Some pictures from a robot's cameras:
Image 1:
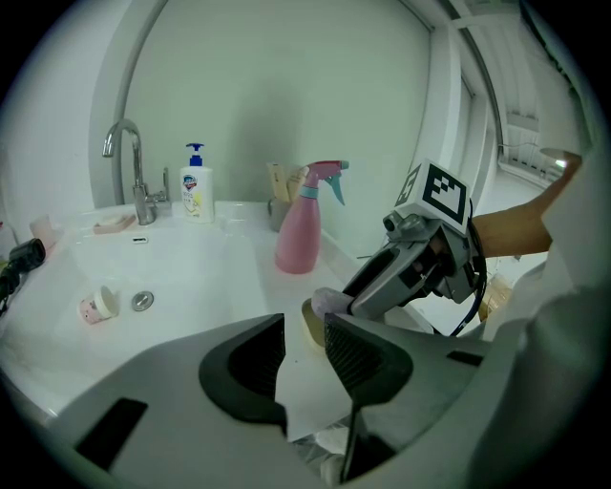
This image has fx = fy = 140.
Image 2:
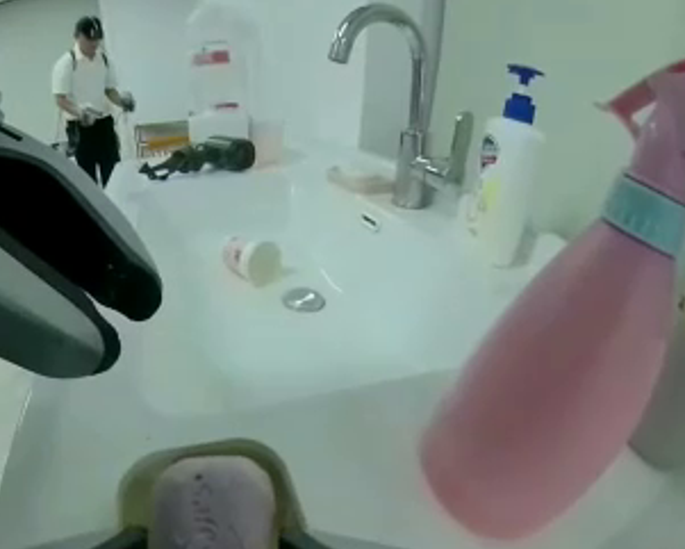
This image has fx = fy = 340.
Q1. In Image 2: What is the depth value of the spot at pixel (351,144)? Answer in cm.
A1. Approximately 82.0cm.

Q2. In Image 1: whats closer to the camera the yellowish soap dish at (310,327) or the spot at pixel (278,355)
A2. Closer: the spot at pixel (278,355)

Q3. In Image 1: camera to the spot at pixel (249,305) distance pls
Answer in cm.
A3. Looks like 18.9cm.

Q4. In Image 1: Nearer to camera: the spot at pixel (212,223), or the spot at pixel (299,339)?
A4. The spot at pixel (299,339) is nearer.

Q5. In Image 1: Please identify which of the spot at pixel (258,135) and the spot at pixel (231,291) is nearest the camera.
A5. Going with the spot at pixel (231,291).

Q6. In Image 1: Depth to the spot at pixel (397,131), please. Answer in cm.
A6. About 63.8cm from the camera.

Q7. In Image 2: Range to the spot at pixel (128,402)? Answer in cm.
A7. Its depth is about 15.8cm.

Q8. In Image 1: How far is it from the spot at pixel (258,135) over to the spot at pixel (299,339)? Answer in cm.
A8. About 63.4cm.

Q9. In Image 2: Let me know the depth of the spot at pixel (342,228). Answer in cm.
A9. It's about 62.2cm away.

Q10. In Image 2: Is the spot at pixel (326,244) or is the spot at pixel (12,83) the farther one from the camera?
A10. That's the spot at pixel (12,83).

